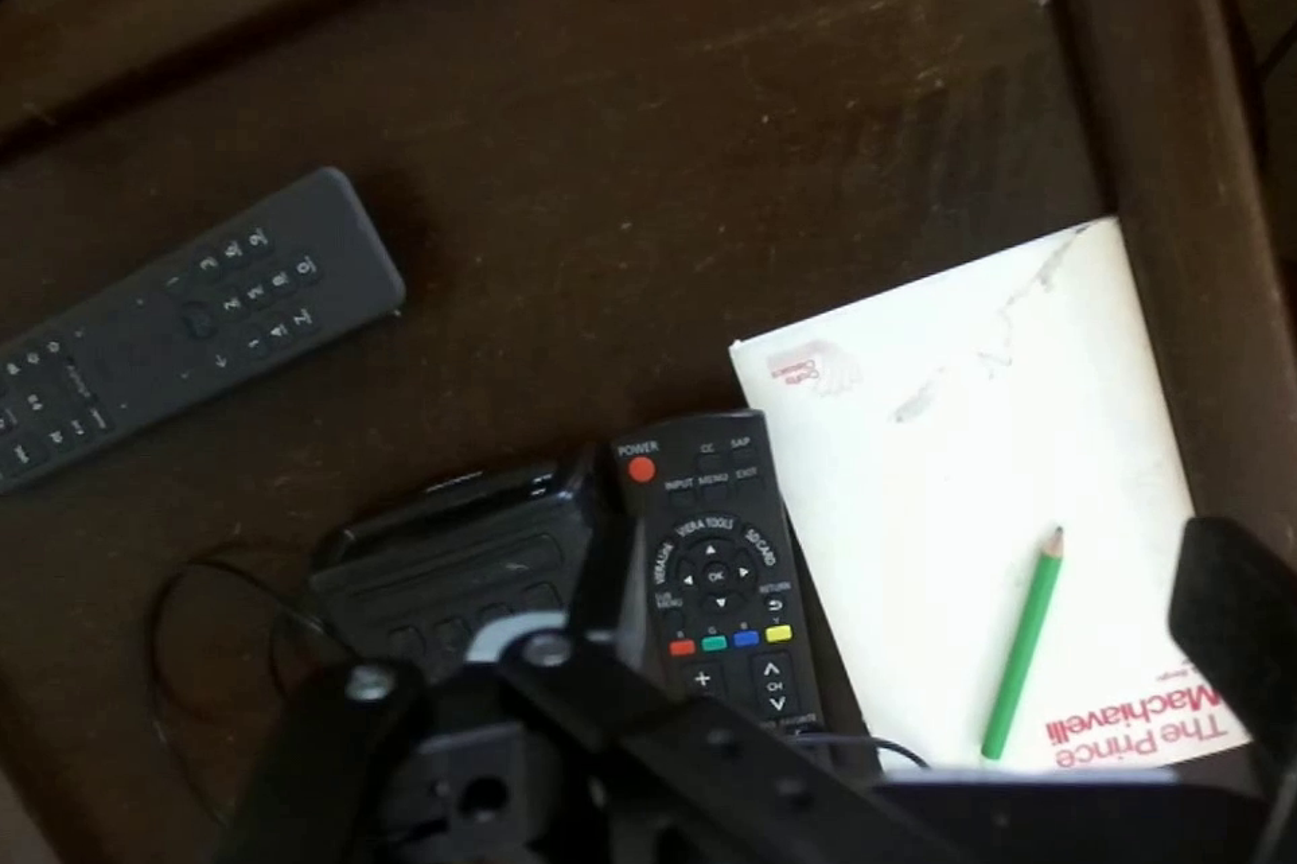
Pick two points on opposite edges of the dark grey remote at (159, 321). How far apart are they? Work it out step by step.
Real span ≈ 4.3 cm
Opposite edges: (134, 275), (202, 402)
Span in the image = √((202 - 134)² + (402 - 275)²) = 144 px
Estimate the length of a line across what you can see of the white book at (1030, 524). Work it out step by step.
Real span ≈ 12.3 cm
Opposite edges: (817, 590), (1186, 477)
Span in the image = √((1186 - 817)² + (590 - 477)²) = 386 px
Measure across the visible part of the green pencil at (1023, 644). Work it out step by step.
Real span ≈ 8.4 cm
Opposite edges: (988, 759), (1060, 528)
Span in the image = √((1060 - 988)² + (759 - 528)²) = 242 px
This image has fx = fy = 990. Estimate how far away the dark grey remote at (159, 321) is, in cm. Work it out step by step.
Depth = focal length × real span / span in the image = 990 × 4.3 / 144 = 29.6 cm
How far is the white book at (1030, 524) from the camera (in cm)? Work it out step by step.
Depth = focal length × real span / span in the image = 990 × 12.3 / 386 = 31.5 cm
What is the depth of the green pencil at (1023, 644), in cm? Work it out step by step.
Depth = focal length × real span / span in the image = 990 × 8.4 / 242 = 34.4 cm
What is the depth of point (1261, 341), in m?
0.285
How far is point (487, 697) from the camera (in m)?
0.113
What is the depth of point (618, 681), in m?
0.108
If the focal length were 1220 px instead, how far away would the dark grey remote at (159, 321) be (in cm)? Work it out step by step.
Depth = focal length × real span / span in the image = 1220 × 4.3 / 144 = 36.4 cm
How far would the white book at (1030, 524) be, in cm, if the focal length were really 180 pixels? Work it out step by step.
Depth = focal length × real span / span in the image = 180 × 12.3 / 386 = 5.7 cm
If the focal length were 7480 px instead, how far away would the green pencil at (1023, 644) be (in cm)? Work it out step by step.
Depth = focal length × real span / span in the image = 7480 × 8.4 / 242 = 259.6 cm
